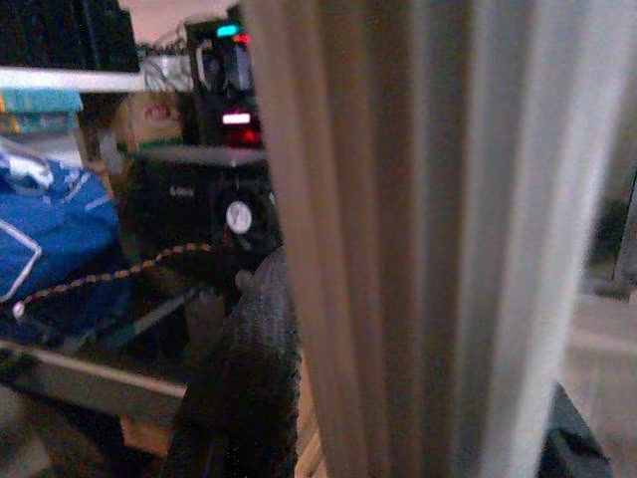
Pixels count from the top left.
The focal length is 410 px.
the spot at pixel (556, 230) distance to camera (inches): 1.5
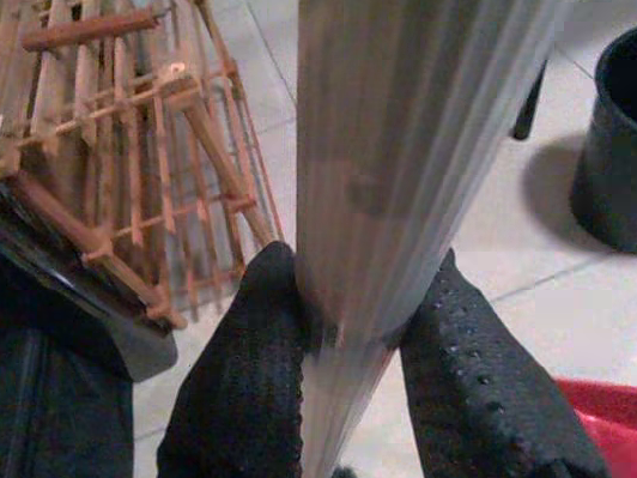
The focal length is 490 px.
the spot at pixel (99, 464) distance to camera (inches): 27.1
